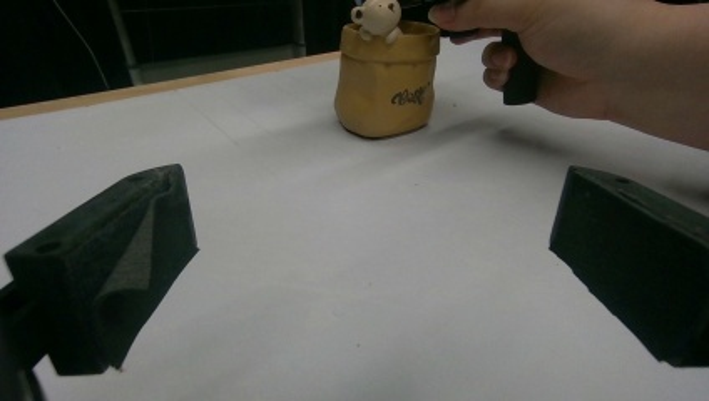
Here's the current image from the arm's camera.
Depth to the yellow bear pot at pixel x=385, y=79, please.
26.6 centimetres

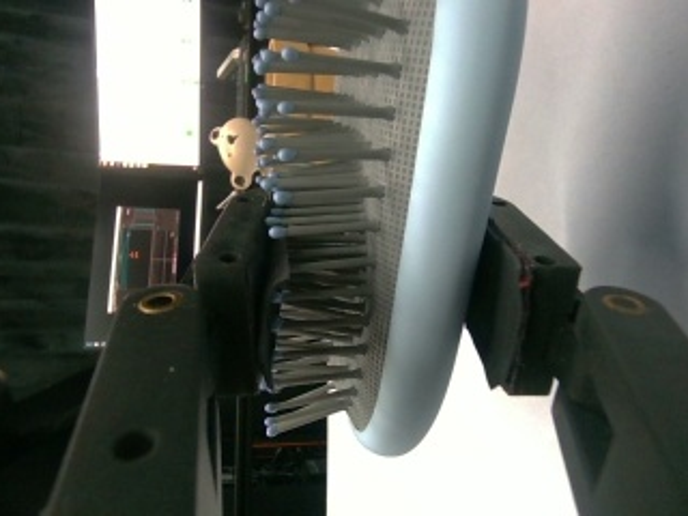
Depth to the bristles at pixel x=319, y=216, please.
9.8 centimetres

